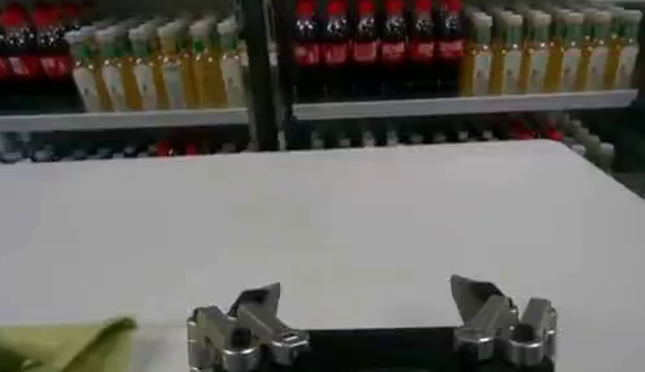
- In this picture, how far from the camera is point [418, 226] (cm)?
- around 42.0 centimetres
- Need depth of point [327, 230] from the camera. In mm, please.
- around 424 millimetres
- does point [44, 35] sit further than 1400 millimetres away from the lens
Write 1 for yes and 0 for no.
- 0
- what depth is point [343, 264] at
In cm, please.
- around 37.4 centimetres
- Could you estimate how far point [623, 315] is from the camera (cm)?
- around 29.1 centimetres
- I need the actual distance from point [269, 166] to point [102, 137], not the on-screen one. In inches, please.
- around 39.5 inches
